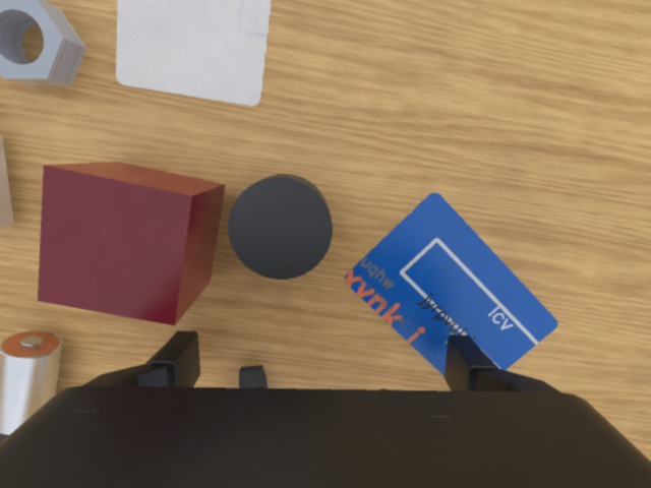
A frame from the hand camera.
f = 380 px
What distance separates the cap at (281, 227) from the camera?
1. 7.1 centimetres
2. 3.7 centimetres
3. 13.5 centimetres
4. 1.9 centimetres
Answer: 3
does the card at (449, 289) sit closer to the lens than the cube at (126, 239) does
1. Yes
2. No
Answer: 2
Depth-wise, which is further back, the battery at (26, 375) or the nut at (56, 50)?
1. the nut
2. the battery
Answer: 2
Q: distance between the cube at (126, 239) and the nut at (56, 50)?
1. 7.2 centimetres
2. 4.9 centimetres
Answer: 1
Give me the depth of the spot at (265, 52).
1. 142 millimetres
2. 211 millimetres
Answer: 1
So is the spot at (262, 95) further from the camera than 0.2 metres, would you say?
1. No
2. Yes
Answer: 1
